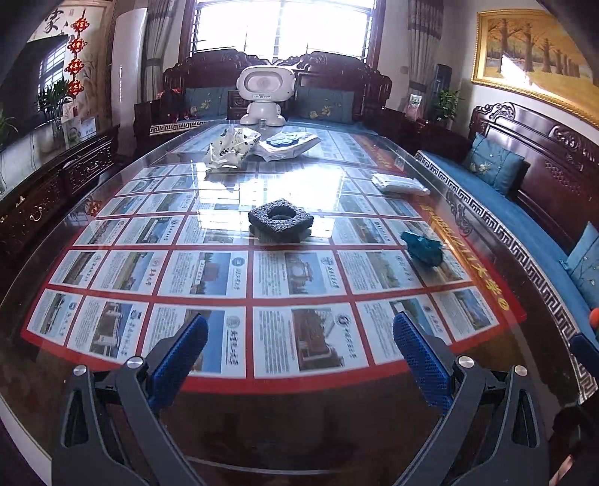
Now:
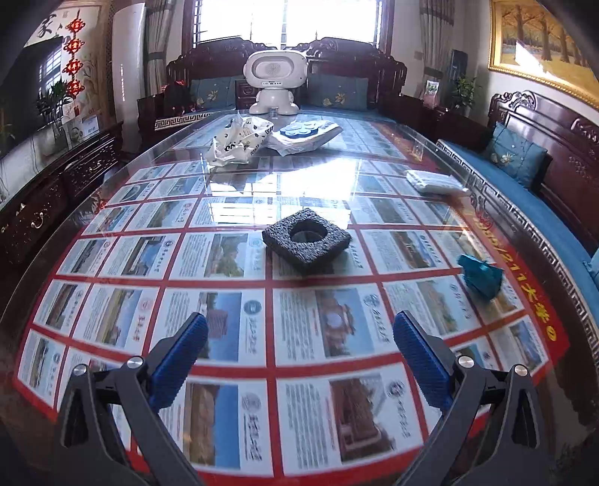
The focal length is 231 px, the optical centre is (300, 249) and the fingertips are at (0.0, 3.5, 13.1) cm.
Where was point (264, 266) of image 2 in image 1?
[248, 237]
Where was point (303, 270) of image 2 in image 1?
[277, 240]
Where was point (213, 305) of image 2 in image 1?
[209, 260]
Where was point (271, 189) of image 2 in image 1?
[256, 187]
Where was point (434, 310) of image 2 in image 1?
[379, 271]
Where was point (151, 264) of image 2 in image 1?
[160, 235]
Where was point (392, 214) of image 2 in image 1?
[353, 206]
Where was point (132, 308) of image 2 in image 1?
[145, 264]
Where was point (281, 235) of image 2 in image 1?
[261, 214]
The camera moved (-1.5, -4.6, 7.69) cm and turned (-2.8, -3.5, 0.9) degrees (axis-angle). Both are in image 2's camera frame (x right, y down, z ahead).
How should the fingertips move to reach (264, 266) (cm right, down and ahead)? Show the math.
Match in image 1: (248, 237)
Lens distortion: small
Corrected for the turn = (248, 237) rotated by (2.8, 3.5, -0.9) degrees = (262, 227)
Parallax in y = 227 − 266 = -39 px
Pixels from centre = 227 − 249 = -22 px
Depth = (focal length × move down − pixels from centre × move ahead) / parallax = (231 × (-4.6) − (-22) × 7.69) / (-39) = (-1062.6 − (-169.18)) / (-39) = -893.42 / (-39) = 22.9 cm
Right of the camera = (x − centre x) × depth / focal length = (264 − 300) × 22.9 / 231 = -3.6 cm
Down from the camera = (y − centre y) × depth / focal length = (266 − 249) × 22.9 / 231 = 1.7 cm
Offset = (right, down, depth) − fingertips = (-3.6, 1.7, 22.9) − (0.0, 3.5, 13.1) = (-3.6, -1.8, 9.8) cm
Between the fingers? no
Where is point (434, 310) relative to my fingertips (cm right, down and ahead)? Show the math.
Match in image 1: (379, 271)
Lens distortion: too large to triangulate
Depth by eye ≈ 19.0 cm
Right of the camera ≈ 12.8 cm
Down from the camera ≈ 5.8 cm
Offset = (right, down, depth) − fingertips = (12.8, 5.8, 19.0) − (0.0, 3.5, 13.1) = (12.8, 2.3, 5.9) cm
Between the fingers? no
